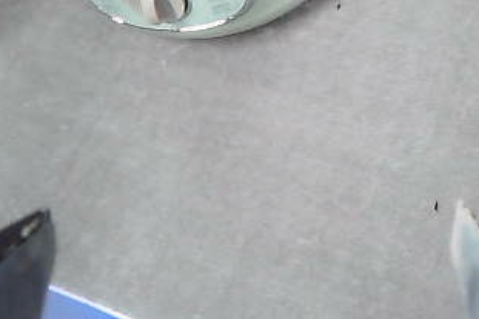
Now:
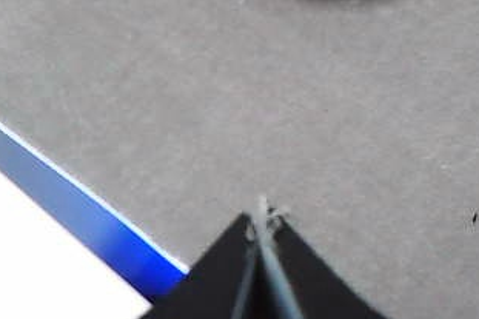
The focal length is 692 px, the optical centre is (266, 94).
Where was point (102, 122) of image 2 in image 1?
[58, 218]
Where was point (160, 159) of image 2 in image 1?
[124, 238]
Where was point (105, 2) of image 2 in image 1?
[33, 101]
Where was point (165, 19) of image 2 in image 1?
[95, 100]
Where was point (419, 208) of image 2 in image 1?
[383, 212]
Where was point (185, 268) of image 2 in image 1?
out of view
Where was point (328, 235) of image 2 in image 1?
[304, 264]
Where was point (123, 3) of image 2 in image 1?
[51, 97]
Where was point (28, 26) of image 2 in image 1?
out of view
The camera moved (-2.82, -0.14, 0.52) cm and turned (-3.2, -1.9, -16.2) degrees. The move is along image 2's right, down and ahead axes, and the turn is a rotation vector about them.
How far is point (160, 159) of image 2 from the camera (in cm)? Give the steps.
Same point in image 1: (124, 238)
Lens distortion: small
Corrected for the turn = (124, 238) rotated by (3.2, 1.9, 16.2) degrees = (120, 156)
Shift in x = 120 - 160 = -40 px
Pixels from centre = 120 - 266 = -146 px
Depth = (focal length * move right - pixels from centre * move ahead) / shift = (692 * (-2.82) - (-146) * 0.52) / (-40) = (-1951.44 - (-75.92)) / (-40) = -1875.52 / (-40) = 46.9 cm
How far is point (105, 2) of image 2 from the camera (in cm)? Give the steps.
Same point in image 1: (33, 101)
Lens distortion: small
Corrected for the turn = (33, 101) rotated by (3.2, 1.9, 16.2) degrees = (70, 1)
Shift in x = 70 - 105 = -35 px
Pixels from centre = 70 - 266 = -196 px
Depth = (focal length * move right - pixels from centre * move ahead) / shift = (692 * (-2.82) - (-196) * 0.52) / (-35) = (-1951.44 - (-101.92)) / (-35) = -1849.52 / (-35) = 52.8 cm
